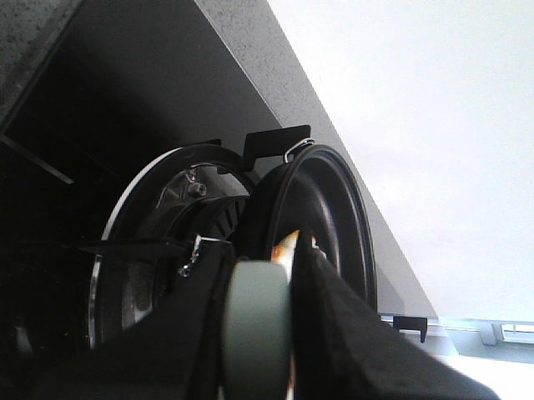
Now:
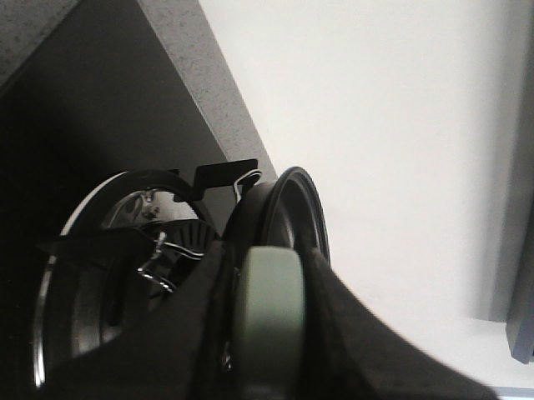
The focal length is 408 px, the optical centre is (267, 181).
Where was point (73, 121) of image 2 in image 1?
[107, 107]
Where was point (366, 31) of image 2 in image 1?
out of view
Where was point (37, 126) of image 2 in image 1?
[70, 119]
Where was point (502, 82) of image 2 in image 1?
out of view
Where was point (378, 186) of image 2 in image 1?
[446, 131]
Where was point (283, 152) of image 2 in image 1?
[338, 100]
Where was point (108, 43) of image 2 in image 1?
[136, 14]
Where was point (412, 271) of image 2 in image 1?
[484, 216]
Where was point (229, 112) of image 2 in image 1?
[276, 64]
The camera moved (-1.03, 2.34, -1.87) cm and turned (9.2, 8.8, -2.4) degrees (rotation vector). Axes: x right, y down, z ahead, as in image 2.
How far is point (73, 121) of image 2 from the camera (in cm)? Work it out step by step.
In image 1: (107, 107)
Lens distortion: small
Corrected for the turn = (107, 107) rotated by (-9.2, -8.8, 2.4) degrees = (35, 162)
Shift in y = 162 − 121 = 41 px
Pixels from centre = 162 − 181 = -19 px
Depth = (focal length × move down − pixels from centre × move ahead) / shift = (408 × 2.34 − (-19) × (-1.87)) / 41 = (954.72 − 35.53) / 41 = 919.19 / 41 = 22.4 cm
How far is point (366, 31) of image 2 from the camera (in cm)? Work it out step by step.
In image 1: out of view, so can't triangulate
Depth ≈ 38.6 cm
